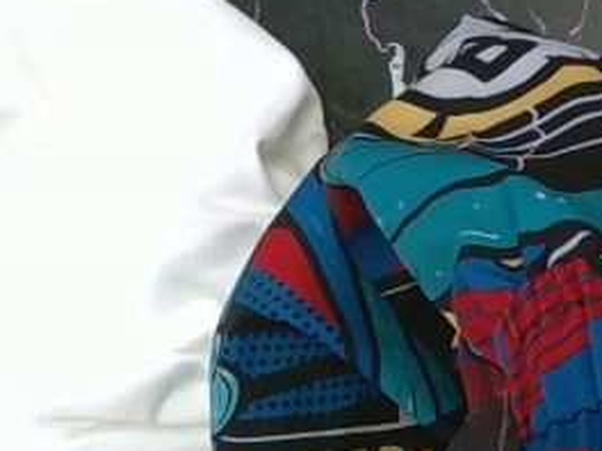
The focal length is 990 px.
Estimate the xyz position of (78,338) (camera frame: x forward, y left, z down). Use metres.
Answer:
(0.315, 0.063, 0.034)

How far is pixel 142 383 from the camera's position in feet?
1.005

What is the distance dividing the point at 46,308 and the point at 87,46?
0.269 ft

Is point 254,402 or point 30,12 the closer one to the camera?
point 254,402

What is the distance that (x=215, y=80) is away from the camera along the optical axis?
0.322m

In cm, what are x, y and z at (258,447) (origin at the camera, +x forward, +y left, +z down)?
(26.2, 1.0, 5.8)

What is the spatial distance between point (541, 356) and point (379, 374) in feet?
0.395

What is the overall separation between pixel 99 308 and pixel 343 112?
0.098 metres

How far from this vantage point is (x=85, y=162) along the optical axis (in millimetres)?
323

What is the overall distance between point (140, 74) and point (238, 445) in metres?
0.125

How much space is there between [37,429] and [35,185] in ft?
0.242

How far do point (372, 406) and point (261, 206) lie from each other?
7.5cm

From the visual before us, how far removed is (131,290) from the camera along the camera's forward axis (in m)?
0.311

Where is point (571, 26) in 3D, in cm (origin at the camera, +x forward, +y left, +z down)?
(31.0, -8.6, -6.4)

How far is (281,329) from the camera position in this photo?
252mm

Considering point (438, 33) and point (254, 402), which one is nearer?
point (254, 402)

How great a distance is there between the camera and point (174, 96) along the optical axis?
1.057 feet

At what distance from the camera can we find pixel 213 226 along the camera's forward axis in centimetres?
30.0

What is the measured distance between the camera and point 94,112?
32.7 centimetres

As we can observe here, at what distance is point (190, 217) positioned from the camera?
30.5 cm
